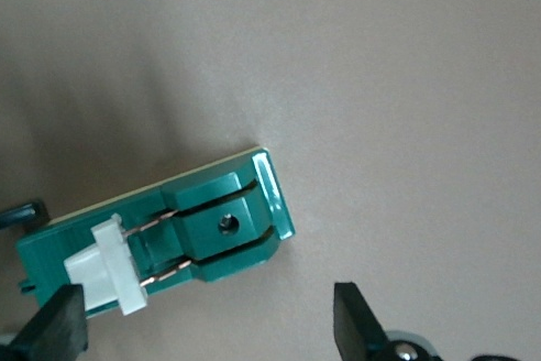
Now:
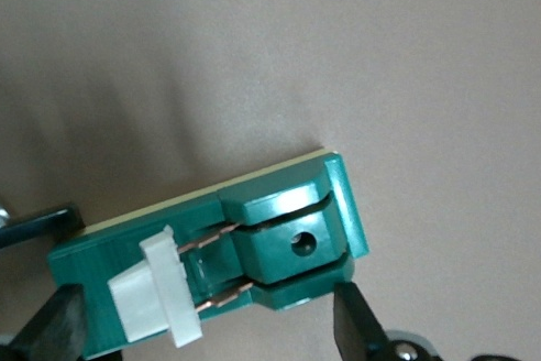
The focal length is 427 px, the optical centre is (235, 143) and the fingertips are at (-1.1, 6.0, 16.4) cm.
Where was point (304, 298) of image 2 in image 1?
[230, 272]
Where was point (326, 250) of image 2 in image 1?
[248, 230]
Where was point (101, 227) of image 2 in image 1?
[65, 218]
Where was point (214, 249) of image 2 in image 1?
[157, 232]
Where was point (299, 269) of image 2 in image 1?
[226, 247]
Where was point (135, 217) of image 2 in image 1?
[93, 208]
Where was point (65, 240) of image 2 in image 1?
[33, 229]
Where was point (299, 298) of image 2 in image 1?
[226, 272]
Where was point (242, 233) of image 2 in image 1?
[178, 218]
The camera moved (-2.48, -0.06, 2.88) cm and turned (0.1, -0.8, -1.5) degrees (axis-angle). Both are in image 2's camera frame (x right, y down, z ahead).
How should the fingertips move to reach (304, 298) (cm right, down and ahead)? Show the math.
In image 1: (230, 272)
Lens distortion: small
Without the rotation = (230, 272) rotated by (-0.1, 0.8, 1.5) degrees = (233, 273)
Disparity in x = 233 − 304 = -71 px
Pixels from centre = 233 − 235 = -2 px
Depth = (focal length × move right − pixels from centre × move ahead) / disparity = (427 × (-2.48) − (-2) × 2.88) / (-71) = (-1058.96 − (-5.76)) / (-71) = -1053.2 / (-71) = 14.8 cm
Right of the camera = (x − centre x) × depth / focal length = (304 − 235) × 14.8 / 427 = 2.4 cm
Down from the camera = (y − centre y) × depth / focal length = (298 − 143) × 14.8 / 427 = 5.4 cm
Offset = (right, down, depth) − fingertips = (2.4, 5.4, 14.8) − (-1.1, 6.0, 16.4) = (3.5, -0.6, -1.6) cm
Between the fingers? maybe
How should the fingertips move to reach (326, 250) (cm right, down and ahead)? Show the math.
In image 1: (248, 230)
Lens distortion: small
Without the rotation = (248, 230) rotated by (-0.1, 0.8, 1.5) degrees = (252, 231)
Disparity in x = 252 − 326 = -74 px
Pixels from centre = 252 − 235 = 17 px
Depth = (focal length × move right − pixels from centre × move ahead) / disparity = (427 × (-2.48) − 17 × 2.88) / (-74) = (-1058.96 − 48.96) / (-74) = -1107.92 / (-74) = 15.0 cm
Right of the camera = (x − centre x) × depth / focal length = (326 − 235) × 15.0 / 427 = 3.2 cm
Down from the camera = (y − centre y) × depth / focal length = (250 − 143) × 15.0 / 427 = 3.8 cm
Offset = (right, down, depth) − fingertips = (3.2, 3.8, 15.0) − (-1.1, 6.0, 16.4) = (4.3, -2.2, -1.4) cm
Between the fingers? no
